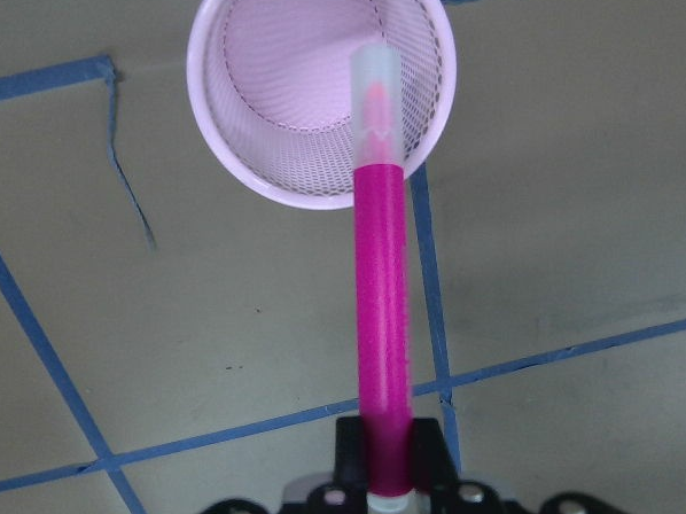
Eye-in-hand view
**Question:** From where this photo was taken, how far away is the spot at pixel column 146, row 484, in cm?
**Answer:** Roughly 38.5 cm.

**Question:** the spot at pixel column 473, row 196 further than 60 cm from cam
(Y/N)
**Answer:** N

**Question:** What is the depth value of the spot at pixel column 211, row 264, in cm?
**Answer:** Estimated at 31.2 cm.

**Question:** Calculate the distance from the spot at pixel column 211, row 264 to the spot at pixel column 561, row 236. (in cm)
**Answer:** The distance is about 21.6 cm.

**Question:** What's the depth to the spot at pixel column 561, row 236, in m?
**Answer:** Close to 0.334 m.

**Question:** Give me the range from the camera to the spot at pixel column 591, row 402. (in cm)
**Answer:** It's about 40.6 cm away.

